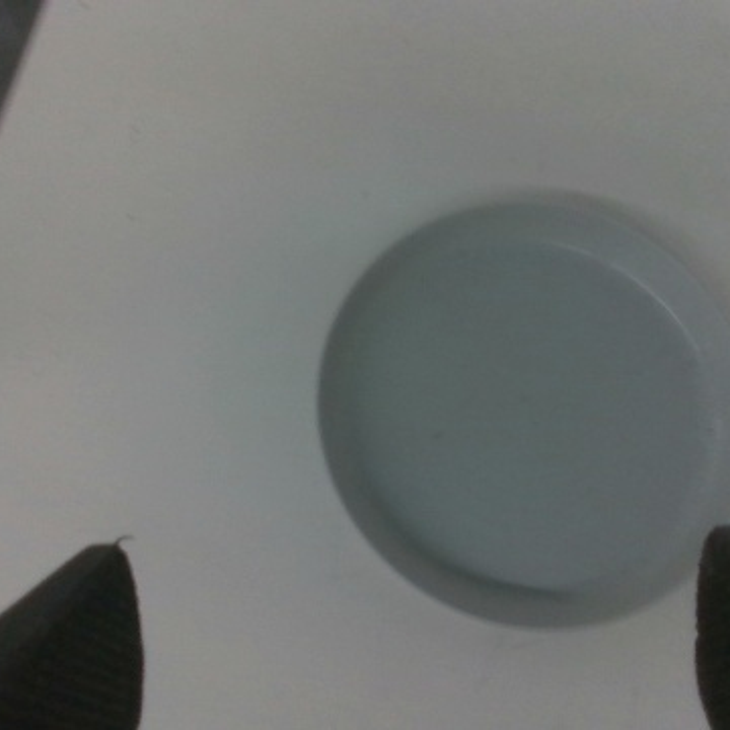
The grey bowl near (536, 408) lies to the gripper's right.
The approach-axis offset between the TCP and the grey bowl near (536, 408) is 0.26 meters.
